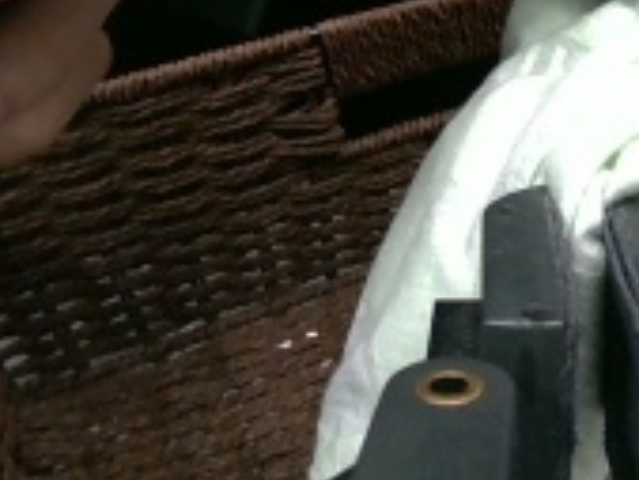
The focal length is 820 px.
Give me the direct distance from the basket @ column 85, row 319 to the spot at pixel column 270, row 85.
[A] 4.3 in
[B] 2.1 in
A
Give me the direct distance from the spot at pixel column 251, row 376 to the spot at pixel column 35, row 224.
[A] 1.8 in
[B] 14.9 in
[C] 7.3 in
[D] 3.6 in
D
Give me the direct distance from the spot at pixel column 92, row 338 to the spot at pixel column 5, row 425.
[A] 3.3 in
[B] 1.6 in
B
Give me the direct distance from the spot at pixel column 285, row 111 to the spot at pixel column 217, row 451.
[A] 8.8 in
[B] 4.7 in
B
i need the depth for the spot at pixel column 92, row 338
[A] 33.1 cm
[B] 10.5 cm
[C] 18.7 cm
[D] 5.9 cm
A
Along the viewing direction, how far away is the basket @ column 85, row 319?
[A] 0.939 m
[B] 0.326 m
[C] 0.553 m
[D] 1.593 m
B
